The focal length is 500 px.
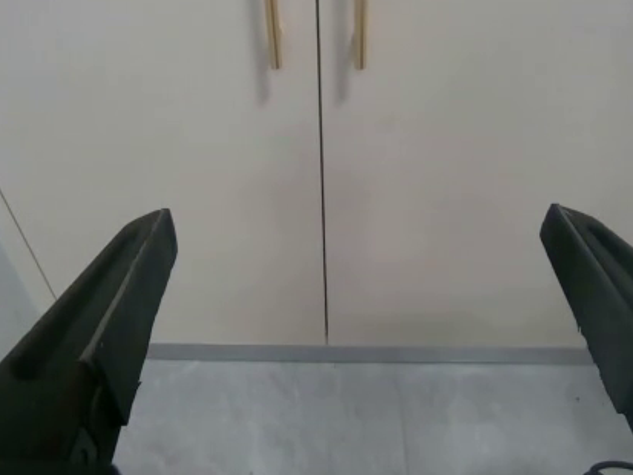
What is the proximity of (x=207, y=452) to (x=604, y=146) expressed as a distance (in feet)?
2.24

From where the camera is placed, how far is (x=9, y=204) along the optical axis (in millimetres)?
626

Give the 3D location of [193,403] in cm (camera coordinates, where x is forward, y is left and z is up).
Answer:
(82.2, 20.2, -27.4)

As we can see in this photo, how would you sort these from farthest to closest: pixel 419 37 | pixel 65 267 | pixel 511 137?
pixel 65 267 > pixel 511 137 > pixel 419 37

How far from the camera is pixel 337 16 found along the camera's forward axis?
47.2cm

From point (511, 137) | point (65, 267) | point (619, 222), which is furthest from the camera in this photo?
point (65, 267)

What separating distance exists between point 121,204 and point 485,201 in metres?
0.44

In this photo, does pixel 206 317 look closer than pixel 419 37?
No

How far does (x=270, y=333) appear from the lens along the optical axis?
759mm

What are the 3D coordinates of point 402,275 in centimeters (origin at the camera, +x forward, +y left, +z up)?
(67.7, -11.6, -5.1)

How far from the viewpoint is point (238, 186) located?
1.957 ft

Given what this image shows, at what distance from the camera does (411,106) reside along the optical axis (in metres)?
0.53

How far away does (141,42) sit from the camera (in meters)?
0.49

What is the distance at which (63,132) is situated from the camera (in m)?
0.56

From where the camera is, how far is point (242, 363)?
2.885 feet

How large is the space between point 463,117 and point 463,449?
51.0 cm

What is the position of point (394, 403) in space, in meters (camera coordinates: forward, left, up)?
(0.814, -0.127, -0.272)

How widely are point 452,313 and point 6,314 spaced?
24.18 inches

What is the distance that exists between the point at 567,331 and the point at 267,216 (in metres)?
0.48

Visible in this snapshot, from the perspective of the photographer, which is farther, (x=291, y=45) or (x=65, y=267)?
(x=65, y=267)

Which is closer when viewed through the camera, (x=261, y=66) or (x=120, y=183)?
(x=261, y=66)

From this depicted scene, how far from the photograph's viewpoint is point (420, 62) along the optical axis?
0.50 metres

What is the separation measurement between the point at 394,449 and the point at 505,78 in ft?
1.81
